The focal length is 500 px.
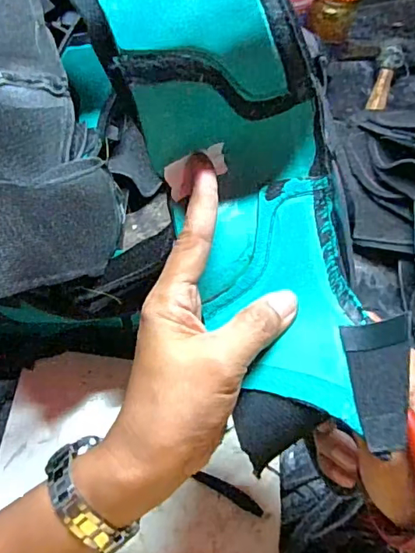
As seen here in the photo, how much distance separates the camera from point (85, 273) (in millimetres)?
332

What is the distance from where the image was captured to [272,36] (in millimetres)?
231

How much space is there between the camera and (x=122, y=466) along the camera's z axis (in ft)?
0.761

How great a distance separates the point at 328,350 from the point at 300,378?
2.0cm

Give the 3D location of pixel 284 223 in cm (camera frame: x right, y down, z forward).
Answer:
(3.8, -3.0, 28.2)

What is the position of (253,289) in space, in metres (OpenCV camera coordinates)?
(0.021, 0.006, 0.277)

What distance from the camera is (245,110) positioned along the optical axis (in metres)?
0.255

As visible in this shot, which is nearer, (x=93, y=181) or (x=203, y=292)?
(x=203, y=292)

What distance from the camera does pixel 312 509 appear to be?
41.6 cm

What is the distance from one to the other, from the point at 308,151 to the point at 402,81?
53.6 cm

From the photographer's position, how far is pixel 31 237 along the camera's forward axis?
0.974ft

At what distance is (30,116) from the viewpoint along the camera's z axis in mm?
370

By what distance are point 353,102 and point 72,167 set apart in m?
0.465

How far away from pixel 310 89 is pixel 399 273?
0.329 m

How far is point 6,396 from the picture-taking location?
41.8cm

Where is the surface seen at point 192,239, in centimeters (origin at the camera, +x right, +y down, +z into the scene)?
(-1.0, -2.0, 25.2)

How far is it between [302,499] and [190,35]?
35.6cm

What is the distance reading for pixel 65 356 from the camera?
0.421 m
